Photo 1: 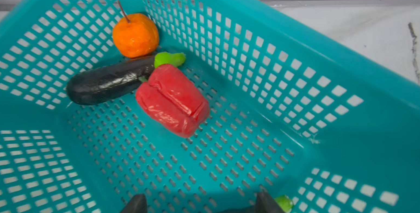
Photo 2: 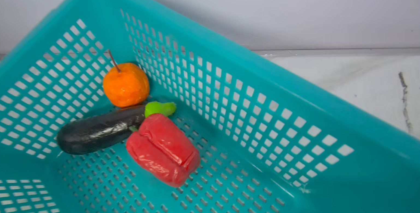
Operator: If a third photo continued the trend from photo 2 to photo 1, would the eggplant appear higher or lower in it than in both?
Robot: higher
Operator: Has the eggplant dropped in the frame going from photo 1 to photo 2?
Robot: yes
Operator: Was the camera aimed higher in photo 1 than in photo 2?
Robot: no
